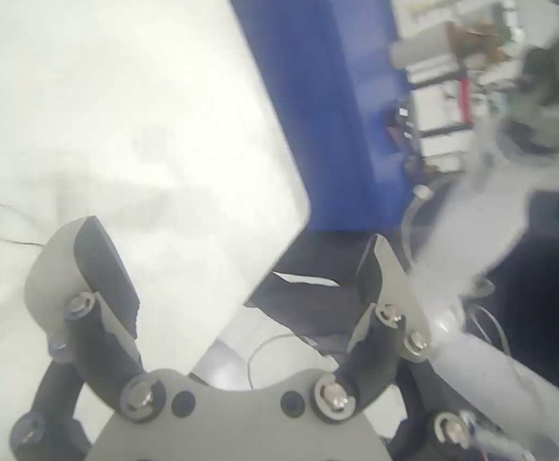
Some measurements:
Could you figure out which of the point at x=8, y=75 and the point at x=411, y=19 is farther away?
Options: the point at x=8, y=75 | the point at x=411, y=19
the point at x=411, y=19
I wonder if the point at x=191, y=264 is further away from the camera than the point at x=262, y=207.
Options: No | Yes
No
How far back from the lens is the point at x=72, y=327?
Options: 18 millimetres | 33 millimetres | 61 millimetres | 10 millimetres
61 millimetres
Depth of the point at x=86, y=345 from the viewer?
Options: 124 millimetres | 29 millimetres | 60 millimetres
60 millimetres
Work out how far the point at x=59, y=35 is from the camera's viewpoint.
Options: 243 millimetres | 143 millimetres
243 millimetres
